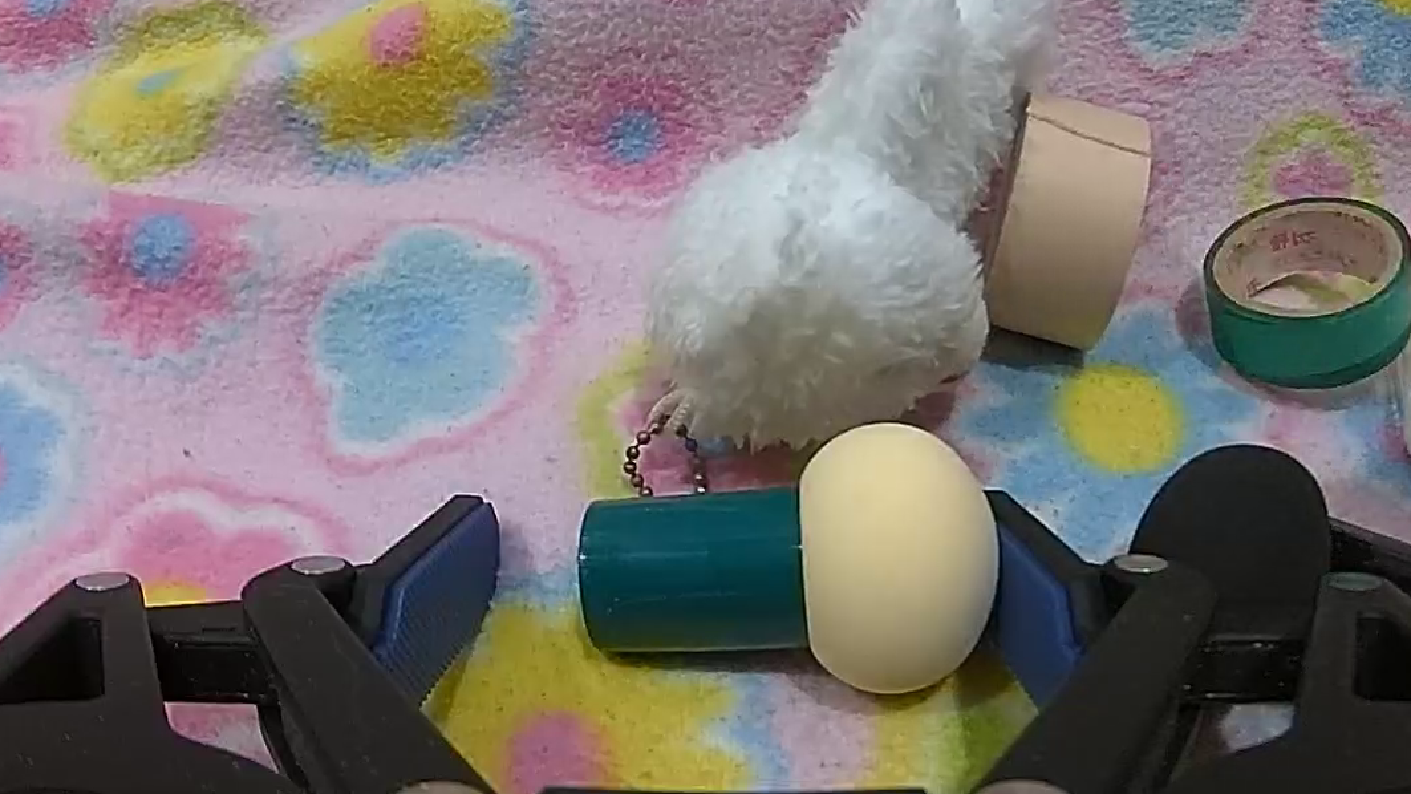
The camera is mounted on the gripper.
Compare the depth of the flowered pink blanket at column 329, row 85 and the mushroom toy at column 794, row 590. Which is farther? The flowered pink blanket
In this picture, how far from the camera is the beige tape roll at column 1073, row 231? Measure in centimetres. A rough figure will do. 17 cm
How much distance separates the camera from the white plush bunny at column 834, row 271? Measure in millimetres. 140 mm
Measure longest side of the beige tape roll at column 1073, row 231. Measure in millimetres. 46 mm
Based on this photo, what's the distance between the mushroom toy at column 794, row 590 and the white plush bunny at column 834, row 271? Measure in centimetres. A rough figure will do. 4 cm
